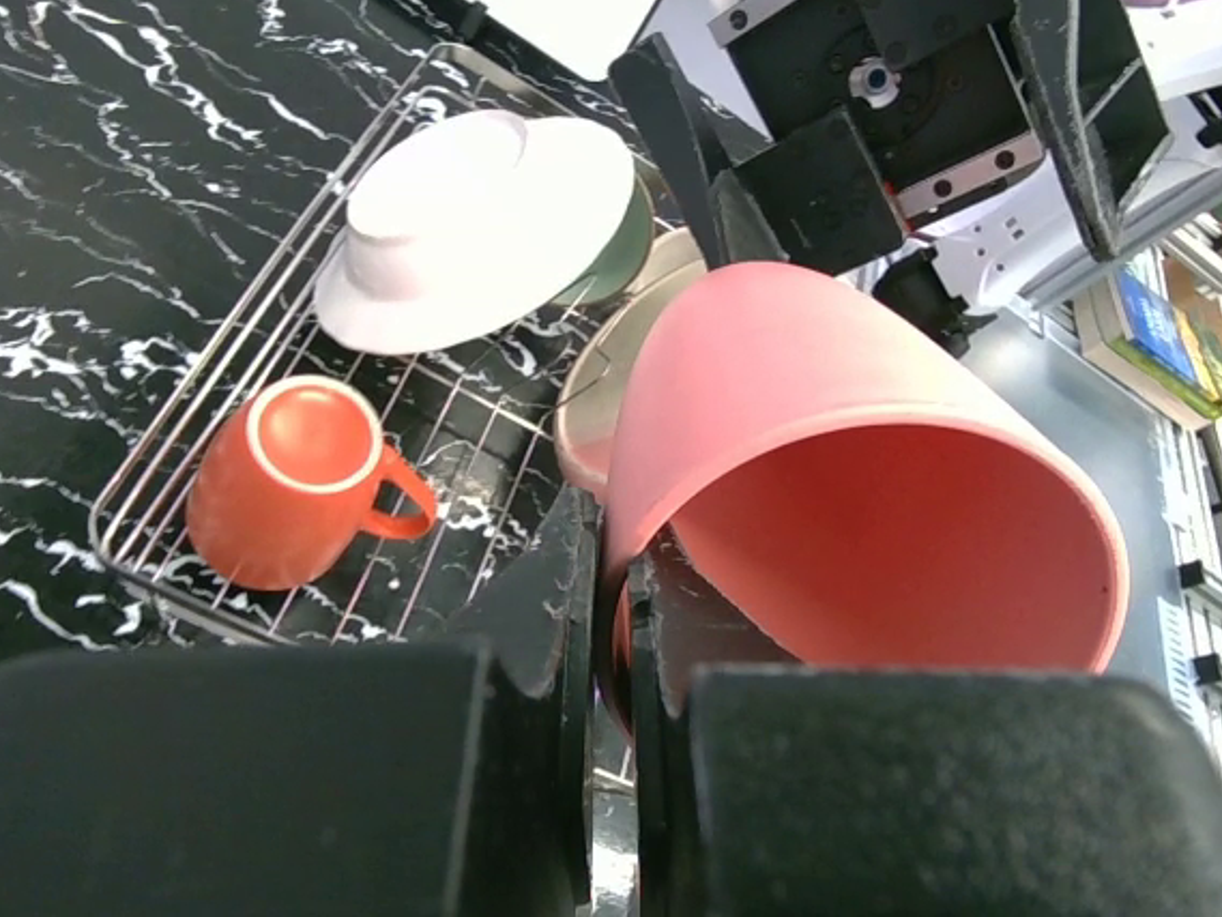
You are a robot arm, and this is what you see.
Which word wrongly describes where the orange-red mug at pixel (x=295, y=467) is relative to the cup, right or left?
right
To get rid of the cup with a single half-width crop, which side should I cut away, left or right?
right
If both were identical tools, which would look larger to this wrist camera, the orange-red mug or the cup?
the cup
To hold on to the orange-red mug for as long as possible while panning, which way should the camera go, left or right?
left
